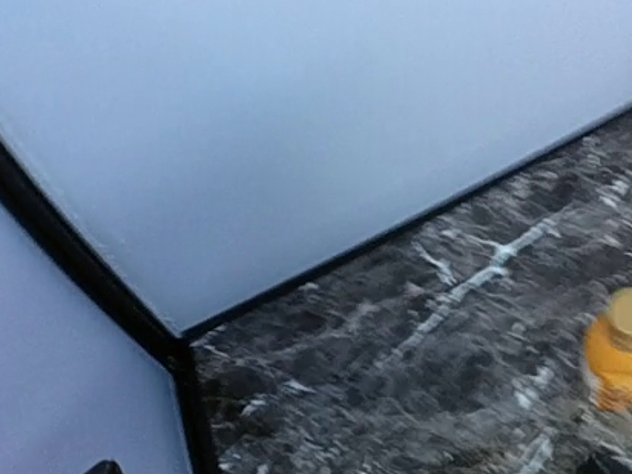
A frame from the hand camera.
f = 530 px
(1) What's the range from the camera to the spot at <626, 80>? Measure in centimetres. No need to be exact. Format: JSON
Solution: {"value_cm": 59}
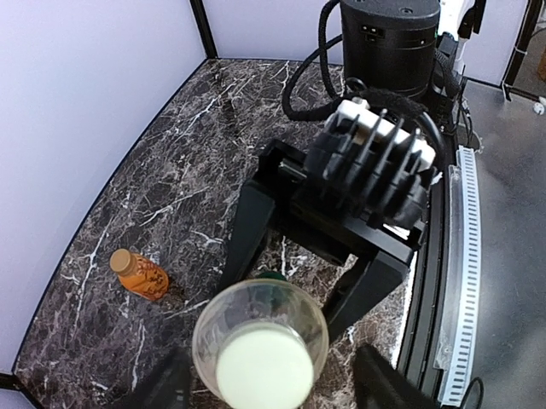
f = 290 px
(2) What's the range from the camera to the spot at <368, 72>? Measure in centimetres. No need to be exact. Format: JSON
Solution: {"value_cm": 14}
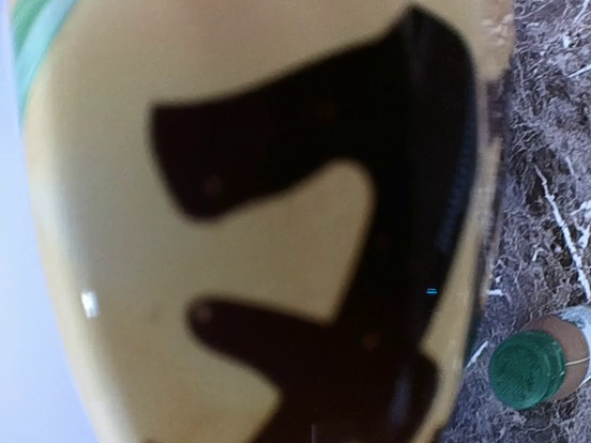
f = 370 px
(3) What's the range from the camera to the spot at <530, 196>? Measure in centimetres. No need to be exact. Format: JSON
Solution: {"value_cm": 31}
